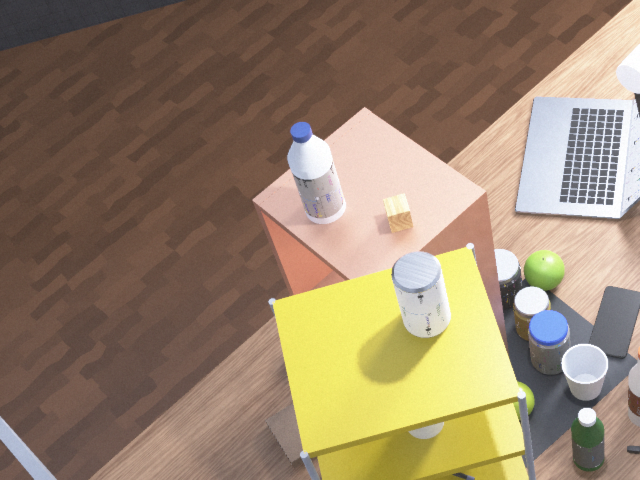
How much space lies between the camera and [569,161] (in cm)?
257.6

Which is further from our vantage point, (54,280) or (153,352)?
(54,280)

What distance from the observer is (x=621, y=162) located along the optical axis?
2549mm

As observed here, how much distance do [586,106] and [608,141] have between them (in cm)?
11.4

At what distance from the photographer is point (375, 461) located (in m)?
1.720

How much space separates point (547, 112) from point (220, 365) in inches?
36.38

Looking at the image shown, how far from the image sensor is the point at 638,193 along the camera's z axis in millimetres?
2419

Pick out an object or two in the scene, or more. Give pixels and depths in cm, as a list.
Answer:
- jar (548, 341): 220.5 cm
- phone (616, 321): 233.2 cm

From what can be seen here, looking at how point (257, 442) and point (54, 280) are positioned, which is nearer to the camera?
point (257, 442)

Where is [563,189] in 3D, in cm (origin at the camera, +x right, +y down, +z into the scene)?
(51.9, -10.8, 253.6)

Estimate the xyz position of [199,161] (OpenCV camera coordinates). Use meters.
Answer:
(-0.403, -0.263, 3.978)

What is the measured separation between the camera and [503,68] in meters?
3.952

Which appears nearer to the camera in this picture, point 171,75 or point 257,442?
point 257,442

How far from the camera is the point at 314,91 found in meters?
4.061

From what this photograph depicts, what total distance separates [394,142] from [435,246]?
0.208 m

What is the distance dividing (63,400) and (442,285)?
7.251 feet

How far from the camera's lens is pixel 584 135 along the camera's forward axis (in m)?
2.610

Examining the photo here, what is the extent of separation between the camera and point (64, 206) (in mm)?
3980
